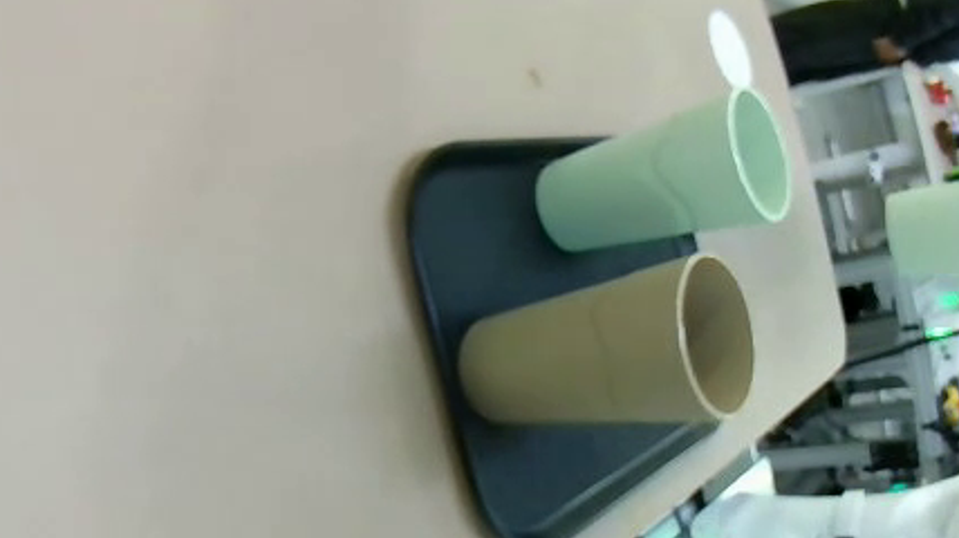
At a 10 centimeters opening, is the tan cup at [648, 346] narrow enough for the gripper fingers? Reply YES or NO.
YES
Going by the photo, to move the tray at [485, 256] to where the tan cup is, would you go right or left?
right
With the tray at [485, 256] as the fixed target, is the tan cup moved down or up in the image?
up
